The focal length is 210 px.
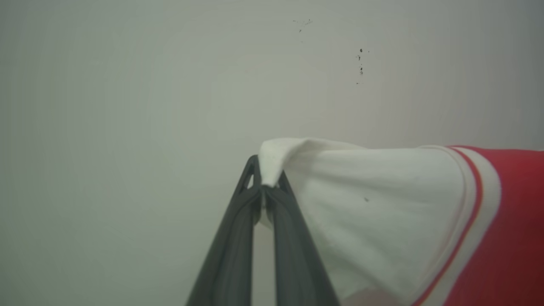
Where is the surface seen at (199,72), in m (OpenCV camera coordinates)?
(-0.133, -0.139, 0.388)

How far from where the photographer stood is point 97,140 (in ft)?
1.24

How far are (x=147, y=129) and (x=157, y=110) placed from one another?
0.04 m

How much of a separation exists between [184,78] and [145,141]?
14.0 cm

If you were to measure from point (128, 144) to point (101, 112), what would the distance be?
0.07 meters

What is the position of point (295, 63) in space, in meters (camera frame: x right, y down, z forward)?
(0.049, -0.162, 0.406)

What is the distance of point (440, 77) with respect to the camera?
0.40m

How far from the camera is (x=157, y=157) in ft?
1.34

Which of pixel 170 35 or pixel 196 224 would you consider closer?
pixel 170 35

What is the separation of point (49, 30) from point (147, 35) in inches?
6.99

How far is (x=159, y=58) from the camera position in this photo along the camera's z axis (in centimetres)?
37.4

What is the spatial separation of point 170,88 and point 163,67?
0.128 ft

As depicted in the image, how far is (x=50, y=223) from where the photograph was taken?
375 millimetres

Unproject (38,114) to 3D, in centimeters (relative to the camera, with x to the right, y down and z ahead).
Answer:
(-40.1, -5.5, 33.8)

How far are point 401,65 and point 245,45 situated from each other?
312 millimetres

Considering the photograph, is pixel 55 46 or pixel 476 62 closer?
pixel 55 46

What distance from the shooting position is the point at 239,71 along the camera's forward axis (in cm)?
39.8

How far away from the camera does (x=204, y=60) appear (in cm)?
38.6

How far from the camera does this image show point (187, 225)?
0.45 meters

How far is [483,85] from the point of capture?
0.40 metres
